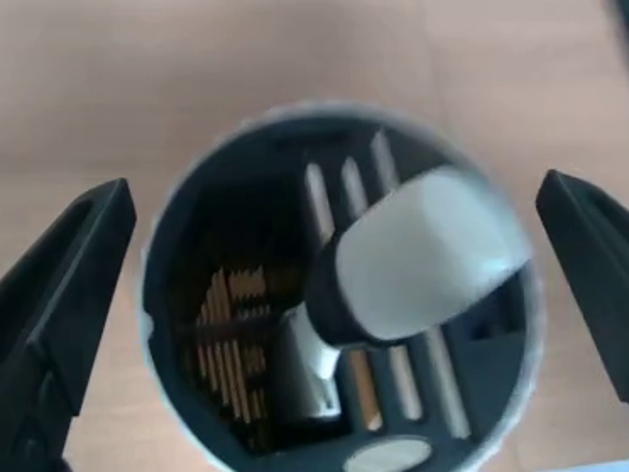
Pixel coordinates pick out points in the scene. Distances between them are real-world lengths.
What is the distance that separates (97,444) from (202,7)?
31.4cm

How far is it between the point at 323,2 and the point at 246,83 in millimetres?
97

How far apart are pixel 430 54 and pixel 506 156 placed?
3.96 inches

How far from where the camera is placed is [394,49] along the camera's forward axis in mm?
432

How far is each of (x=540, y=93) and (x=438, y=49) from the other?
0.089 m

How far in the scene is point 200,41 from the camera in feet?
1.335

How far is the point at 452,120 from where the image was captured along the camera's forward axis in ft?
1.390

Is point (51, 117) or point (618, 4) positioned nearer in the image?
point (51, 117)

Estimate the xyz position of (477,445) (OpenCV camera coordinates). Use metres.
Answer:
(0.051, 0.065, 0.173)

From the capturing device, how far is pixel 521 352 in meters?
0.186

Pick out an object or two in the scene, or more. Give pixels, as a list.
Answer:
- white-handled utensil (426,252)

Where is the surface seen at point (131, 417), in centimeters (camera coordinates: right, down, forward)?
(-10.9, 10.8, 32.6)

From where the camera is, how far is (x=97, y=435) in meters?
0.319

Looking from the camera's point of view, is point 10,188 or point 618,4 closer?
point 10,188

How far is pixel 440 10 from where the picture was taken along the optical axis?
44.7 centimetres

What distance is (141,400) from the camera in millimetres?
331

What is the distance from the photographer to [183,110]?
39.2cm

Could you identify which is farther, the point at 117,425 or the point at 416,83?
the point at 416,83
